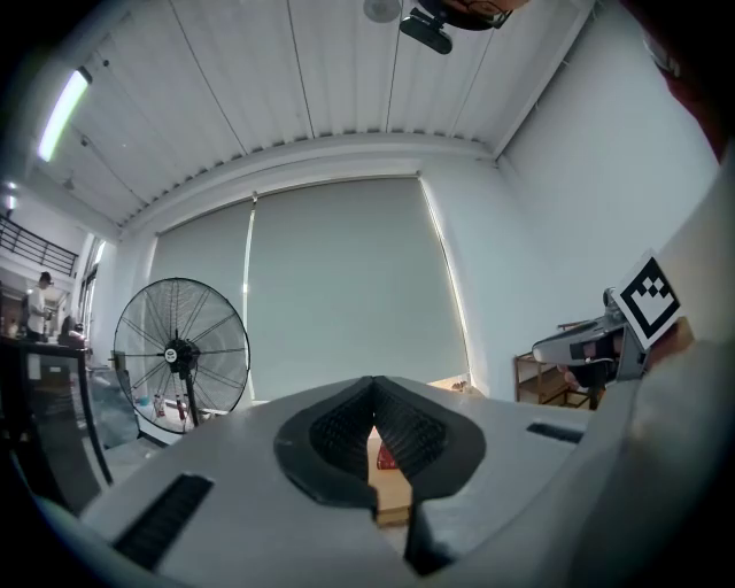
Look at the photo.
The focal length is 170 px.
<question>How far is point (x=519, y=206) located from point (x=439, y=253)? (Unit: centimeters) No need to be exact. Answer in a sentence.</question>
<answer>Between point (x=519, y=206) and point (x=439, y=253), the distance is 118 centimeters.</answer>
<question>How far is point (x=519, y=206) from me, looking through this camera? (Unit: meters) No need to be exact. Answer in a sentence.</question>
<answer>The z-distance from the camera to point (x=519, y=206) is 1.42 meters.</answer>
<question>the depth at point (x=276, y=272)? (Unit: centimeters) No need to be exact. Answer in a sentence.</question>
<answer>Point (x=276, y=272) is at a depth of 134 centimeters.</answer>
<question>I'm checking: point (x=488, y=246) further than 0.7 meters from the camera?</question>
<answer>yes</answer>
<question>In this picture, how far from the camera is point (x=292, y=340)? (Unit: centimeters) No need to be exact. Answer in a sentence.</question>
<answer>Relative to the camera, point (x=292, y=340) sits at a depth of 122 centimeters.</answer>
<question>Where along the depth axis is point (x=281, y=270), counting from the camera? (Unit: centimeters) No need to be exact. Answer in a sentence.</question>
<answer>The z-distance from the camera to point (x=281, y=270) is 134 centimeters.</answer>
